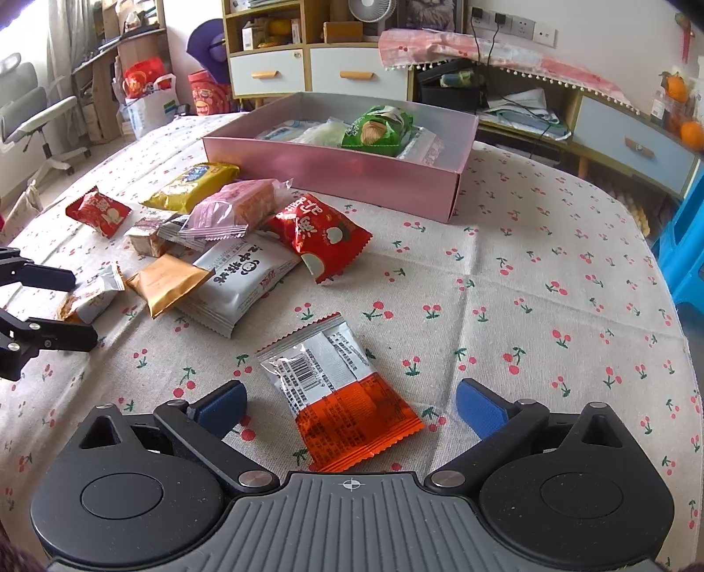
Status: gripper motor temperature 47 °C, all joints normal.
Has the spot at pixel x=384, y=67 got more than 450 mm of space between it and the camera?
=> Yes
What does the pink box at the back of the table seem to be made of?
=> It seems to be made of cardboard.
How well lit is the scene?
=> Brightly lit, with daylight at the left
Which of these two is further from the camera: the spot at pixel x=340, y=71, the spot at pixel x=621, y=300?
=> The spot at pixel x=340, y=71
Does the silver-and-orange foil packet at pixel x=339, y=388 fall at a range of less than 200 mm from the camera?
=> Yes
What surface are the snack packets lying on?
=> A table with a cherry-print cloth
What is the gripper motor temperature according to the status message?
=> The gripper motor temperature is 47 °C.
